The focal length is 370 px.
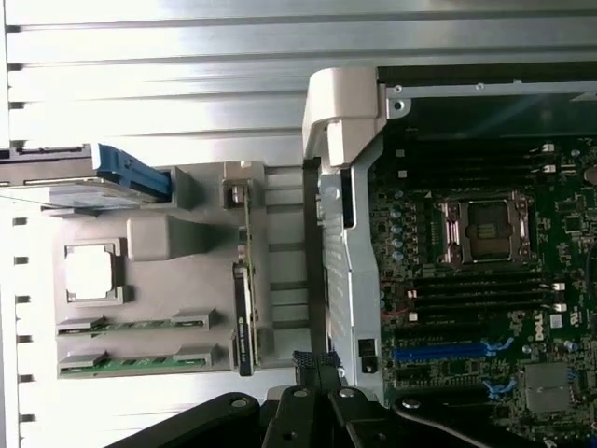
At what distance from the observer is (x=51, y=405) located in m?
0.369

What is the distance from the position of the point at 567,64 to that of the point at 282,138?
0.796ft

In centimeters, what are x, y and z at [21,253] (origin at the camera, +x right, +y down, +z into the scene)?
(-28.3, 2.6, 37.3)

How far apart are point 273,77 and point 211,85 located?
6.6 cm

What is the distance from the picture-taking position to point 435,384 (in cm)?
36.2

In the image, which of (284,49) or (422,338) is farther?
(284,49)

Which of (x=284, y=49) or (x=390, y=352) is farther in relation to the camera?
(x=284, y=49)

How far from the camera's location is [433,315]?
362 mm

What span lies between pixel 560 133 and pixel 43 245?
1.749 feet

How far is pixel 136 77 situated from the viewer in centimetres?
38.2

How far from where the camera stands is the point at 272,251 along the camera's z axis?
380mm

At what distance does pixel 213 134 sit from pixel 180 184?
0.071 meters

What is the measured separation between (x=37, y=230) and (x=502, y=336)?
0.484 meters

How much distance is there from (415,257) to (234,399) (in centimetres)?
29.5

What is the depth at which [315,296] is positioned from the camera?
1.209ft

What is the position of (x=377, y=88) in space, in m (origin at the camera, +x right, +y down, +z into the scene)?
(0.047, -0.083, 0.216)

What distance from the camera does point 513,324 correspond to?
366 mm

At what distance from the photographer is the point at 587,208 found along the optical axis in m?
0.371

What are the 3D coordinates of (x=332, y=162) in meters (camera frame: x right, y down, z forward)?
(0.021, -0.040, 0.224)

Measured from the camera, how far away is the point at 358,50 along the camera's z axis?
389mm
